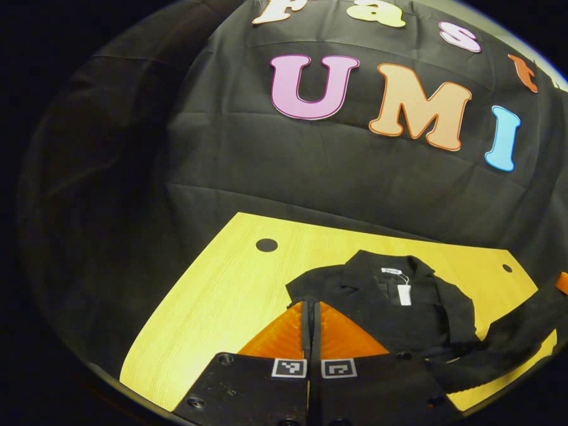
Q1. camera to the spot at column 460, row 148 distance pls
I need it in centimetres. Roughly is fine. Reply in plain English.
A1. I'd estimate 44cm.

Q2. depth from camera for the spot at column 439, row 86
I need it in centimetres. Roughly is fine. Reply in plain English.
A2. 36cm, roughly.

Q3. Tell me the distance between the spot at column 402, row 251 and the spot at column 197, row 103. I need it in centimetres. Roughly is fine. Reply in plain English.
A3. It comes to 92cm.

Q4. distance the spot at column 403, row 87 and the spot at column 439, row 86
I need it in centimetres. Roughly is fine. Reply in plain English.
A4. Looks like 13cm.

Q5. need distance the spot at column 254, row 159 to the spot at column 290, row 301
I need it in centimetres. Roughly is fine. Reply in plain English.
A5. Looks like 55cm.

Q6. Depth reading at the spot at column 402, row 251, in centimetres? Roughly is fine. Reply in plain English.
A6. 46cm or so.

Q7. How much distance separates the camera from the spot at column 254, row 159, in centimetres? Roughly is fine. Reply in plain English.
A7. 69cm, roughly.

Q8. Depth reading at the spot at column 290, row 301, in centimetres? Roughly is fine. Reply in plain English.
A8. Estimated at 31cm.

